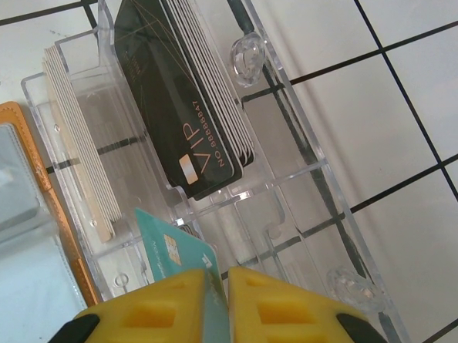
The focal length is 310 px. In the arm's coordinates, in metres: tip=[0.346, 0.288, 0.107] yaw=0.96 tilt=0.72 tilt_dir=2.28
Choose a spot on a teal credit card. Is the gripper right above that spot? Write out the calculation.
Teal credit card: pixel (173, 250)
Spot straight below the gripper: (217, 284)
Offset right in the picture: about -0.012 m
Offset up in the picture: about 0.010 m
Picture right, in the arm's axes = (cos(yaw), sin(yaw)) = (cos(0.96), sin(0.96)) = (0.574, 0.819)
Picture up, in the arm's axes = (-sin(yaw), cos(yaw)) = (-0.819, 0.574)
Move = offset right * picture right + offset up * picture up = -0.012 * (0.574, 0.819) + 0.010 * (-0.819, 0.574) = (-0.015, -0.004) m
Goal = tip + move = (0.346, 0.288) + (-0.015, -0.004) = (0.331, 0.284) m
Distance to move = sqrt((-0.015)^2 + (-0.004)^2) = 0.016 m
Lined up (within 0.02 m)? 0.016 < 0.02, so yes
